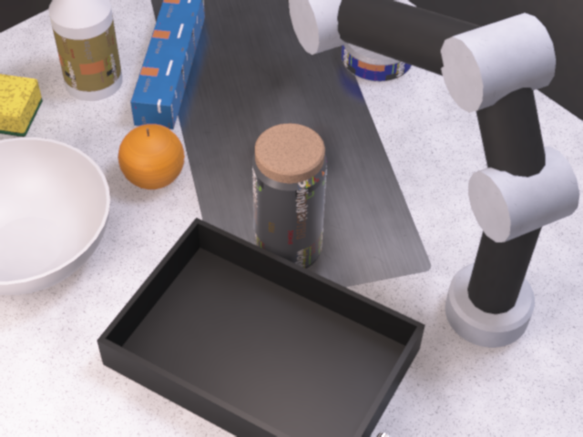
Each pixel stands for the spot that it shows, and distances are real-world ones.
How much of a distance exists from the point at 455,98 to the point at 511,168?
72 millimetres

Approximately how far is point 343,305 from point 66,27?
1.372 feet

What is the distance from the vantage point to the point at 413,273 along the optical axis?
39.04 inches

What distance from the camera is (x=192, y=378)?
2.992 feet

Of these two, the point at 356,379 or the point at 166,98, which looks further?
the point at 166,98

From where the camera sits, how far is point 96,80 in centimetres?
111.3

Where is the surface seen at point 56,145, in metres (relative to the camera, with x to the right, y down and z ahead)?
(-0.238, -0.074, 1.009)

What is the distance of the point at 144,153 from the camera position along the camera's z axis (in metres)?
1.01

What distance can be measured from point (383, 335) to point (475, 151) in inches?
10.47

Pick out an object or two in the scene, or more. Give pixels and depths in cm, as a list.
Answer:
- box (168, 63): 112.0 cm
- jar (290, 192): 88.6 cm

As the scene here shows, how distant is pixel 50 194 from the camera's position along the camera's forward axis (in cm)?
103.1

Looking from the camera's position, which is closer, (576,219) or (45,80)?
(576,219)

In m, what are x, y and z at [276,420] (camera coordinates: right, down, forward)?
(-0.013, 0.179, 0.887)

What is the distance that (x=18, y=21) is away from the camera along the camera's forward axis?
2.44 meters

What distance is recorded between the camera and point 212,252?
1.00 metres

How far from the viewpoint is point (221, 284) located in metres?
0.98

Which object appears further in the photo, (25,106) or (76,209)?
(25,106)

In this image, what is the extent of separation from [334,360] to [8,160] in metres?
0.39
